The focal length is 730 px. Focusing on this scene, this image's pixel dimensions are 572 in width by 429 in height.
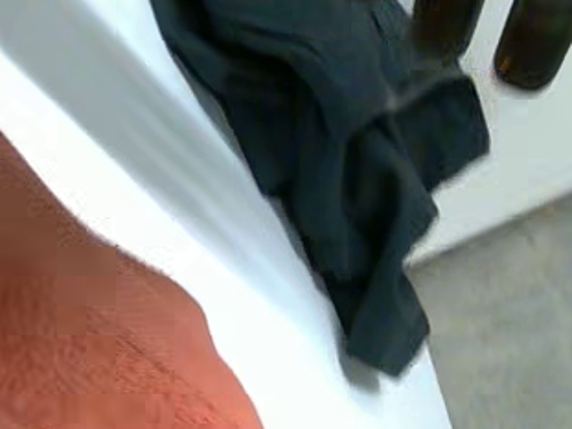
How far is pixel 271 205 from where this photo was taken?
46.3 centimetres

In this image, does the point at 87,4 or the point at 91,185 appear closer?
the point at 91,185

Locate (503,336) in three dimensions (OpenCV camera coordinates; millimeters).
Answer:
(210, 119, 721)

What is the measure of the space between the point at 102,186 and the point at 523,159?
0.54 meters

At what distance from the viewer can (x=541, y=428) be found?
64.2 cm

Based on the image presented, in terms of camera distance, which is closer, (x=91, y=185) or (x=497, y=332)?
(x=91, y=185)

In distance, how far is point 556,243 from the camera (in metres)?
0.76

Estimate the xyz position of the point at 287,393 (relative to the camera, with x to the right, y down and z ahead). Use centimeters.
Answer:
(0.1, 8.9, 35.8)

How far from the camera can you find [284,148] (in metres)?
0.45

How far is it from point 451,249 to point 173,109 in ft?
1.63

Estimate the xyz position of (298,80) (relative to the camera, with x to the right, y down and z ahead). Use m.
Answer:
(0.007, -0.076, 0.419)

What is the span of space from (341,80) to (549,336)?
414mm

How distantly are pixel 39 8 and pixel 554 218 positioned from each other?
0.62m

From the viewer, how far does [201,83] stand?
0.44 metres

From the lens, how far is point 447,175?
65.2cm

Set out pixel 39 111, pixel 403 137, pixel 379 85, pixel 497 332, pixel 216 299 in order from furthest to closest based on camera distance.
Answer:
pixel 497 332
pixel 403 137
pixel 379 85
pixel 216 299
pixel 39 111

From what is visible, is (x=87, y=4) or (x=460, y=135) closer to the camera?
(x=87, y=4)

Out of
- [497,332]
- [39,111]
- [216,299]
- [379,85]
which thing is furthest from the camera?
[497,332]

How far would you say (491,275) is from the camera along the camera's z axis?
2.539 feet

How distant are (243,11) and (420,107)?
248mm

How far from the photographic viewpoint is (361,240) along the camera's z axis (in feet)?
1.54

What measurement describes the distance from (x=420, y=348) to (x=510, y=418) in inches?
9.83

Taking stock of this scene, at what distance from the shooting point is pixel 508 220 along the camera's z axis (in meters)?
0.79
